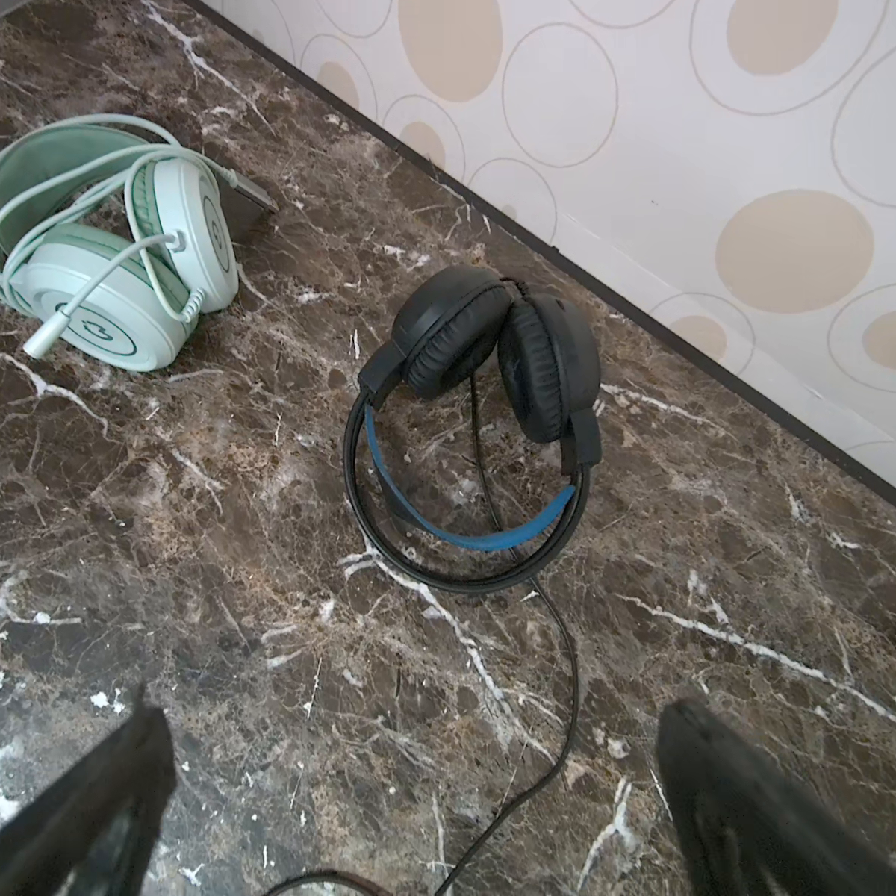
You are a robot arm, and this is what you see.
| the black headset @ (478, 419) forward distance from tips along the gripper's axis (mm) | 322 |
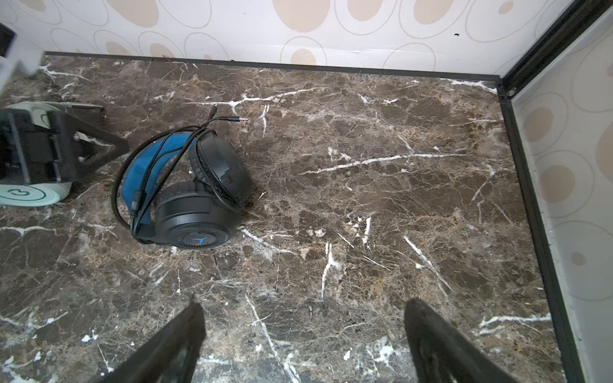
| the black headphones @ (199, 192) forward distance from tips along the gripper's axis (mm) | 174 |
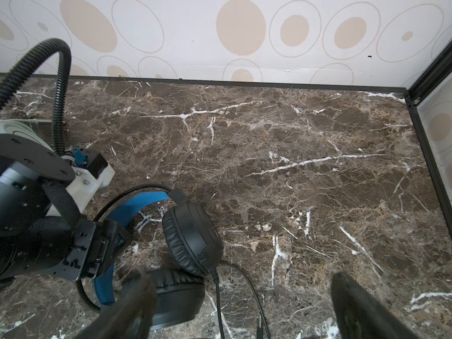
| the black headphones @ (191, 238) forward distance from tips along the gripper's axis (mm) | 118 |
